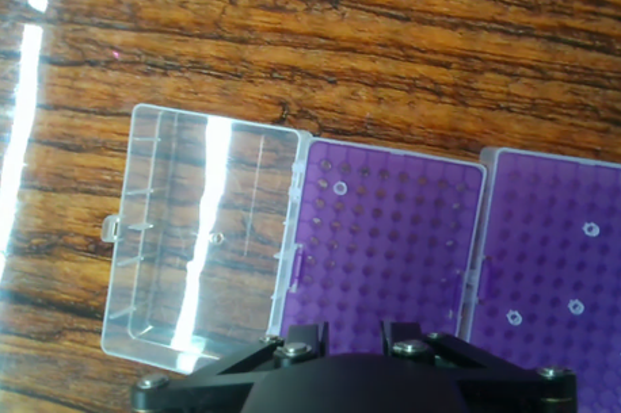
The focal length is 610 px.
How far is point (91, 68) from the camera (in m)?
0.32
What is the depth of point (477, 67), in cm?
31.6
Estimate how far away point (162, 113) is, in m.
0.32
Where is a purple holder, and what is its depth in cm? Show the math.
Position in the image: (391, 201)
Endpoints: (296, 240), (466, 268)
Size in pixels = sqrt((466 - 296)^2 + (268 - 240)^2) = 172 px
True size: about 7.8 cm
Depth = focal length * true size / size in pixels = 610 * 7.8 / 172 = 27.7 cm
